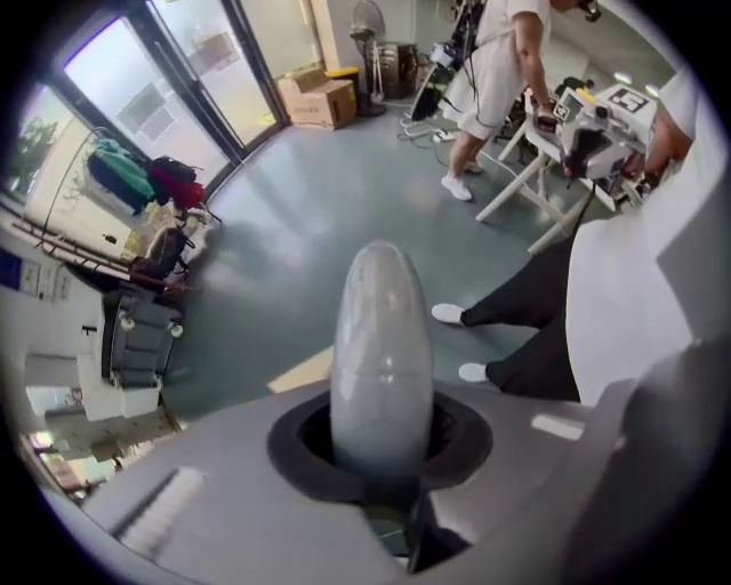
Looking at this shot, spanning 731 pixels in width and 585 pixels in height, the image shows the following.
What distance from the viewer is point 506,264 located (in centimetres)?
103.0

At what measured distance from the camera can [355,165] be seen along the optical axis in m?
1.330

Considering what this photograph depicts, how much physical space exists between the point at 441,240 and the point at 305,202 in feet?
3.611

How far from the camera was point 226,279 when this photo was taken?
1197 millimetres

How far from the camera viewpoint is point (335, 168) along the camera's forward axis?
134.1 centimetres

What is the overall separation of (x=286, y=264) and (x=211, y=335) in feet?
2.930

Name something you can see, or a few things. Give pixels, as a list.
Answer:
- grey rounded dustpan handle [380,342]

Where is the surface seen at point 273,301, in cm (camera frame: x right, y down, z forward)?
(-66.8, 6.3, 111.6)

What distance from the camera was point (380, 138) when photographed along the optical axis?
1.401 meters

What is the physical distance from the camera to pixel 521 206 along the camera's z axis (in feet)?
3.664

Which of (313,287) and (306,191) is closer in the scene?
(313,287)

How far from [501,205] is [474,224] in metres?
0.392

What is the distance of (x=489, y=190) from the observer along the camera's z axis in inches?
46.13

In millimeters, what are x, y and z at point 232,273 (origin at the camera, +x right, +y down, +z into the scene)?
(-1126, -153, 1202)

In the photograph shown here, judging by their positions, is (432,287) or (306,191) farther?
(306,191)

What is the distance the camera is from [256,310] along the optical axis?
3.658 feet

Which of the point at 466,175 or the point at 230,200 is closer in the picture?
the point at 466,175

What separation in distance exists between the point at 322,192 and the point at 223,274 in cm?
109.7
